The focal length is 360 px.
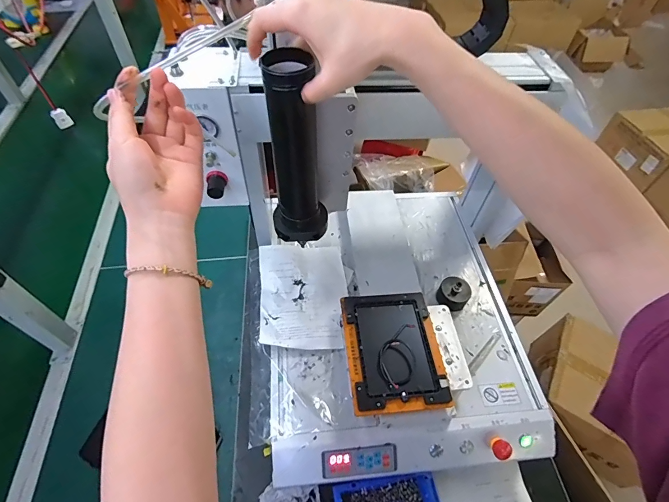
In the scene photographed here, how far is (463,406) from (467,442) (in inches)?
2.09

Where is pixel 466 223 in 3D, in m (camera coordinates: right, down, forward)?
(0.315, -0.065, 0.855)

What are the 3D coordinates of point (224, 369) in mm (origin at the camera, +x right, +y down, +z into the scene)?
(-248, 266, 803)

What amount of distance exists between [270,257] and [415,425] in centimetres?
40.1

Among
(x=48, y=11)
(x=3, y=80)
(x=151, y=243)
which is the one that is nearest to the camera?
(x=151, y=243)

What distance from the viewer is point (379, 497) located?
639mm

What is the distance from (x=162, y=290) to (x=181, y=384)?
0.223 ft

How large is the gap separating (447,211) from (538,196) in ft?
2.021

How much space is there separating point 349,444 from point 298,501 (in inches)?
6.41

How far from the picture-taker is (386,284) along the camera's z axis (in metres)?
0.709

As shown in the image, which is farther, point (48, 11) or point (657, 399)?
point (48, 11)

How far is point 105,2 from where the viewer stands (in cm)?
117.1

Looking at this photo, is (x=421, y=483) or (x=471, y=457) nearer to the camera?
(x=471, y=457)

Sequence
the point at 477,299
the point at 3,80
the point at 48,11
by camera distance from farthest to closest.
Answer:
the point at 48,11
the point at 3,80
the point at 477,299

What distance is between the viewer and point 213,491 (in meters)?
0.239

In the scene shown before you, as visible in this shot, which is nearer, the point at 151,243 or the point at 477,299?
the point at 151,243

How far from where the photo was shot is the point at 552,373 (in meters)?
1.334

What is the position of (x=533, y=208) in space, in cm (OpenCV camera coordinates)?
(16.0, -3.4, 28.8)

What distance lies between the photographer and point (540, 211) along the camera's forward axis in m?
0.285

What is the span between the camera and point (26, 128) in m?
1.460

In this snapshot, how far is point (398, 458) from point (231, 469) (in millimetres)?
342

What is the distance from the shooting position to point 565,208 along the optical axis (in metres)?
0.271

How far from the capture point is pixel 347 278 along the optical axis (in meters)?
0.733
